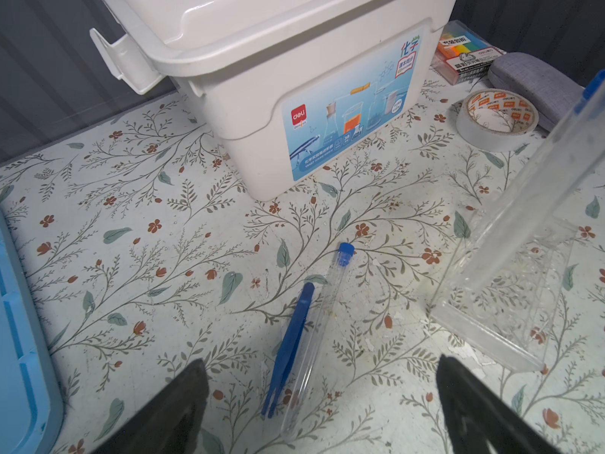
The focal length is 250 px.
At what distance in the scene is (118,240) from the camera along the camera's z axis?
31.3 centimetres

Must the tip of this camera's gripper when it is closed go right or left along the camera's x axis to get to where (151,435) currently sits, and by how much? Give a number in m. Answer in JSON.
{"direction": "left", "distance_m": 0.045}

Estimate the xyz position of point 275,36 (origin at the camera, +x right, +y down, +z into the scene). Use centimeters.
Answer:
(-1.7, -11.3, 16.3)

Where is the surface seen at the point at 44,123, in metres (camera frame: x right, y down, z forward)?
(-0.404, -0.152, 0.434)

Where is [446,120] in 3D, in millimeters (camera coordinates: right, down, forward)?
(205, -140, 344)

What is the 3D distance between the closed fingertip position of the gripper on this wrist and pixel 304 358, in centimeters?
14.1

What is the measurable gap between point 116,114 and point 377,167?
1.511 feet

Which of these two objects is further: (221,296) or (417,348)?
(221,296)

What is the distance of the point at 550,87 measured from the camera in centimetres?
30.1

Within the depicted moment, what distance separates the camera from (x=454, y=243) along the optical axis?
0.256 m

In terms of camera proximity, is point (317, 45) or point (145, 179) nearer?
point (317, 45)

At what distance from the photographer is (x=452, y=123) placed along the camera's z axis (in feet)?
1.115

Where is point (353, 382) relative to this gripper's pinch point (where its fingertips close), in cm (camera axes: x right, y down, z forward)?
(3.6, 7.0, 11.6)

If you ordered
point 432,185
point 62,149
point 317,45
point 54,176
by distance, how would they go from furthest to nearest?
point 62,149
point 54,176
point 432,185
point 317,45

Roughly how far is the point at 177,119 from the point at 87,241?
0.205 metres

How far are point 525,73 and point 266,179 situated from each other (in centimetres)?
37.3

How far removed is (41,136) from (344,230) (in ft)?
1.673

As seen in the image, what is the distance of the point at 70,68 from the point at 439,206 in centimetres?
55.1

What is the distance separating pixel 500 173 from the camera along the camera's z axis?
29.0cm

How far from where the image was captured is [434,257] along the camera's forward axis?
252mm

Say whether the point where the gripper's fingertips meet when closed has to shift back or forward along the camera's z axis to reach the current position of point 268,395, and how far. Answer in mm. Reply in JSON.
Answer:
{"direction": "forward", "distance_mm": 98}

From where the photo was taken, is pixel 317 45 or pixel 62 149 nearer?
pixel 317 45

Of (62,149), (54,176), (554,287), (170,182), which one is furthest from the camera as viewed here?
(62,149)

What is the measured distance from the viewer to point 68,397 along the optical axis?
23.7 centimetres

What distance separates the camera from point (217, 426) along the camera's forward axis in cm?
20.9

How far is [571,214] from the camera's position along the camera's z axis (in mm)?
253

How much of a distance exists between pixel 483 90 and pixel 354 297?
32.3cm
